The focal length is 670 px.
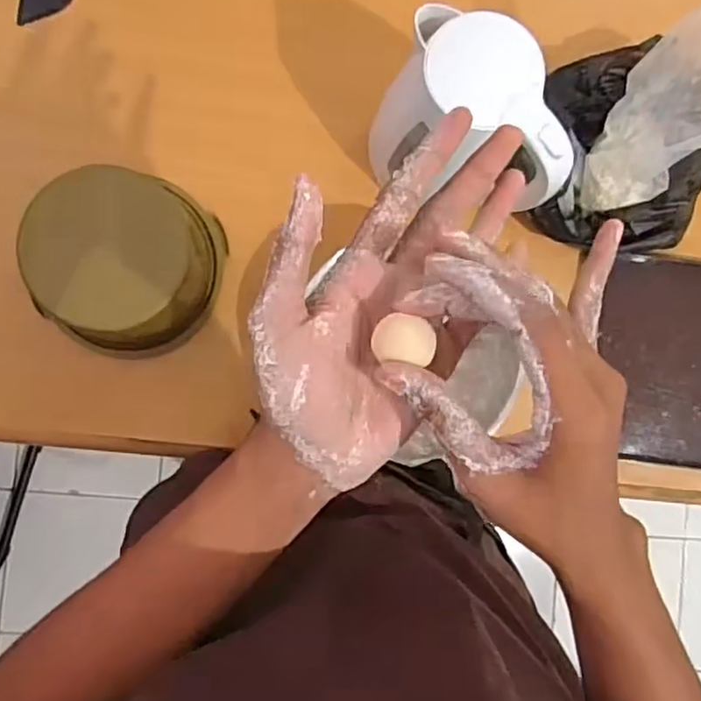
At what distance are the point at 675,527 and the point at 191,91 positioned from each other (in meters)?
1.375

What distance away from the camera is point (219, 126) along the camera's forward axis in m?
0.787

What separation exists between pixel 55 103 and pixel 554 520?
688 millimetres

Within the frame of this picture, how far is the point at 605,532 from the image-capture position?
0.317 m

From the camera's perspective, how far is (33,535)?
1.401m

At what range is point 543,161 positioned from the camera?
59.3 cm

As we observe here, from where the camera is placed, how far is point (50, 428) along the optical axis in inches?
28.27

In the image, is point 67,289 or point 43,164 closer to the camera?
point 67,289

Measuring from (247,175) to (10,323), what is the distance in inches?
12.31

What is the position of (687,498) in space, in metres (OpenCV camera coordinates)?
(0.420, 0.184, 0.837)

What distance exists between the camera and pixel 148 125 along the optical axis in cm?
76.8

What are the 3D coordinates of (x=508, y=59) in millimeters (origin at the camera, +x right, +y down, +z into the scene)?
(135, -249, 574)

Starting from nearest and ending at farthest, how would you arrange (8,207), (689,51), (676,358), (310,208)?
(310,208)
(689,51)
(8,207)
(676,358)

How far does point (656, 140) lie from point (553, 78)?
0.428ft

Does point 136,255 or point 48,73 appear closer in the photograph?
point 136,255

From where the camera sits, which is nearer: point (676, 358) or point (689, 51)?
point (689, 51)

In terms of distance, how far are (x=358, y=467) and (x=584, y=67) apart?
23.66 inches

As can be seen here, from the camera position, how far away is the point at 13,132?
2.359 ft

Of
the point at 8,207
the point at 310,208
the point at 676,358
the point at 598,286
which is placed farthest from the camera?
the point at 676,358

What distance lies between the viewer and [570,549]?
309 mm

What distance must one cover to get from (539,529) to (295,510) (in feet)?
0.374

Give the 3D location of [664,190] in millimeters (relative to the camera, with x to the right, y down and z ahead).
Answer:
(337, -172, 721)

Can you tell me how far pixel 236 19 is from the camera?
0.764 m
